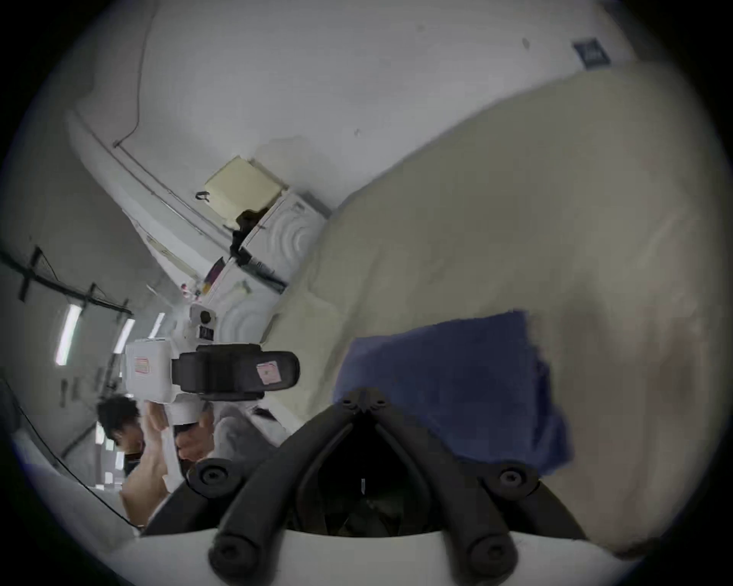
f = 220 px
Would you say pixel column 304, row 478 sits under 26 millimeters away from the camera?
No
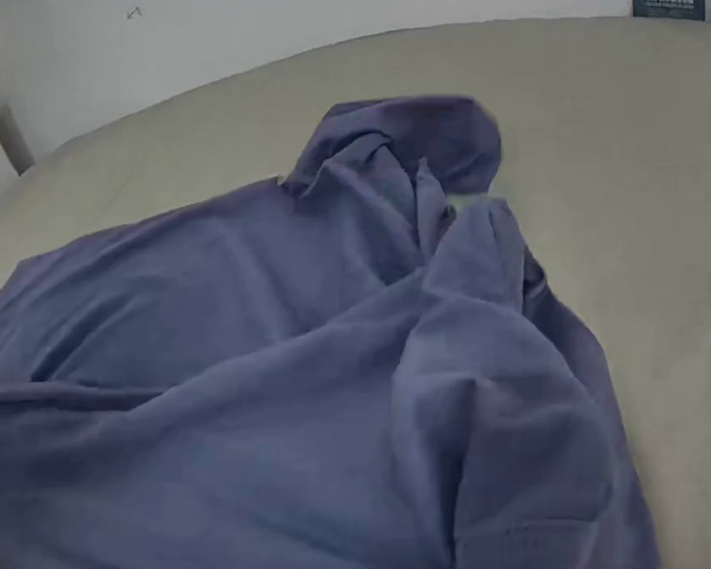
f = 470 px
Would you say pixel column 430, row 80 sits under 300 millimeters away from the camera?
No
